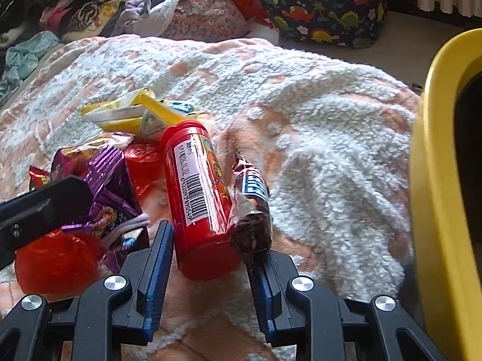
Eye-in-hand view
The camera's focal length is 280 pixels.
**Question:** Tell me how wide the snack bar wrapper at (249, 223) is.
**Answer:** 1.4 centimetres

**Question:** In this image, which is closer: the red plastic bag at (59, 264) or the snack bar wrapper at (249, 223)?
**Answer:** the snack bar wrapper

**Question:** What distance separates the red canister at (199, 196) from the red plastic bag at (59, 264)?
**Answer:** 9.2 centimetres

